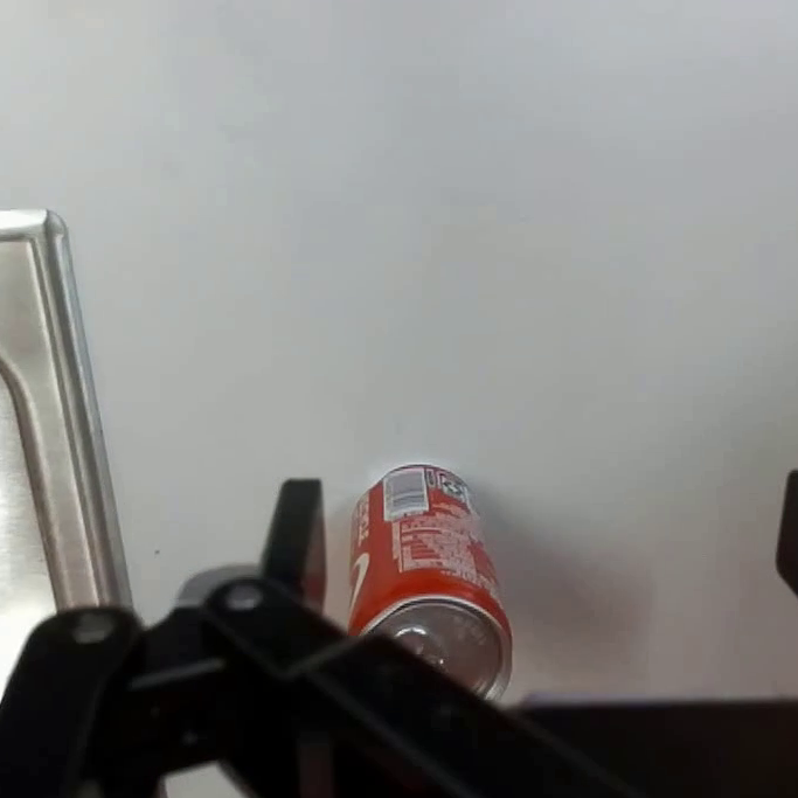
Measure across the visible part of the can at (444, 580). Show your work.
Actual span ~ 5.2 cm
Opposite edges: (351, 577), (497, 582)
Apparent span = sqrt((497 - 351)**2 + (582 - 577)**2) = 146 px
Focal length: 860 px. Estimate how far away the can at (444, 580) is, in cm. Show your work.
Distance = focal length * actual span / apparent span = 860 * 5.2 / 146 = 30.6 cm
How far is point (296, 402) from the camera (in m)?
0.37
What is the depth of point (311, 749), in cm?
9.7
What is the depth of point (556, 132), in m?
0.33
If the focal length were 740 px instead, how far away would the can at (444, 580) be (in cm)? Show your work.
Distance = focal length * actual span / apparent span = 740 * 5.2 / 146 = 26.4 cm
